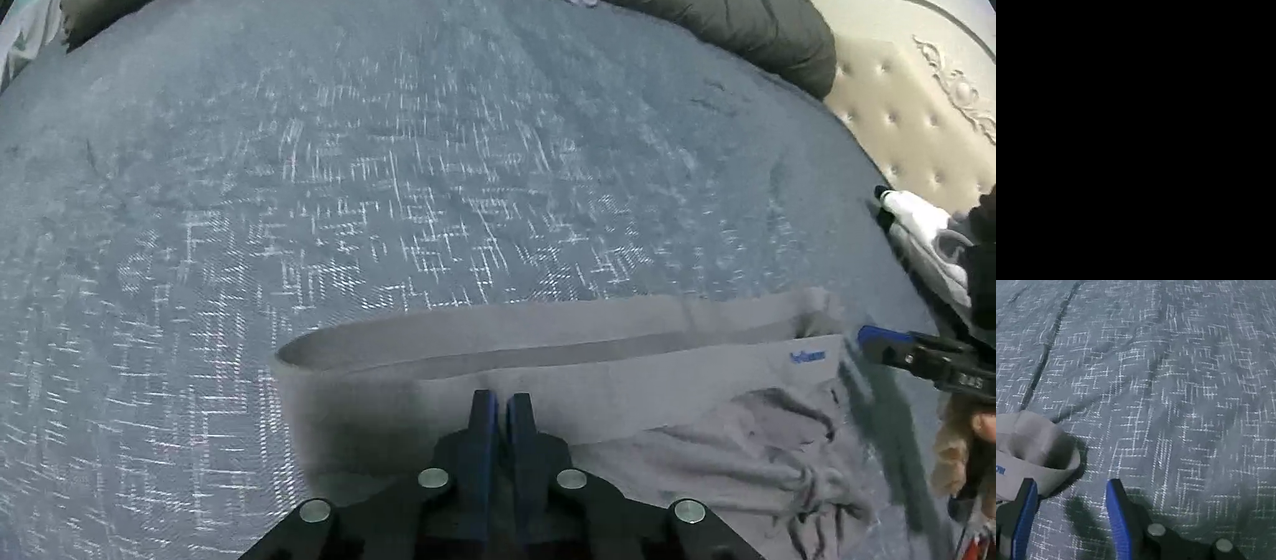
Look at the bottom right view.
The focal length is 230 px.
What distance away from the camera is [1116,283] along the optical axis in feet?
0.856

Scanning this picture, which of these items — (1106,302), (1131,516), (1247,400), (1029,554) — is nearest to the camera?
(1131,516)

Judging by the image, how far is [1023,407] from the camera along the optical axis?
7.20 inches

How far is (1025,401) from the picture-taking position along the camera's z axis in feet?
0.611

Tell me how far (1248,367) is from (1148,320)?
104 mm

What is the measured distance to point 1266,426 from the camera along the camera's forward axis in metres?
0.152

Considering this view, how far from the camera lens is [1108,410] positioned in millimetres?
173

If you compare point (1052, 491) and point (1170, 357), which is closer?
point (1052, 491)

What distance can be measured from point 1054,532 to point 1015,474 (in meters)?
0.051

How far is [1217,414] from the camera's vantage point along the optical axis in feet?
0.533

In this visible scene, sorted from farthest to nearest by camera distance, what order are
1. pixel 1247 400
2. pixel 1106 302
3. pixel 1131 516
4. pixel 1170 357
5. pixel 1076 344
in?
pixel 1106 302 → pixel 1076 344 → pixel 1170 357 → pixel 1247 400 → pixel 1131 516

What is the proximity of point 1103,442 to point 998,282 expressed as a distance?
1.397 ft

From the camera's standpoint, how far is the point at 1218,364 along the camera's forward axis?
182 mm

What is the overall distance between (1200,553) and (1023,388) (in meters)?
0.193

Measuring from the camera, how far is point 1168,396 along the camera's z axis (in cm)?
17.2

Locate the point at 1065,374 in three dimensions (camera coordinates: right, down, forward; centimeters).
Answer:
(-6.0, -4.0, 19.4)

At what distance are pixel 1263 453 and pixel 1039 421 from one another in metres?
0.164

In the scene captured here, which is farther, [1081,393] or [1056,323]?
[1056,323]

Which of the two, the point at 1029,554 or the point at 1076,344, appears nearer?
the point at 1029,554

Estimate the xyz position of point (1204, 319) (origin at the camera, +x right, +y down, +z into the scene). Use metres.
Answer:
(0.072, -0.096, 0.207)

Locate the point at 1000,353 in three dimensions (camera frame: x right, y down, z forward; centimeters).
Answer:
(-15.1, -8.0, 22.6)

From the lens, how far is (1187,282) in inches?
9.60

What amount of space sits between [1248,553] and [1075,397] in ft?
0.564
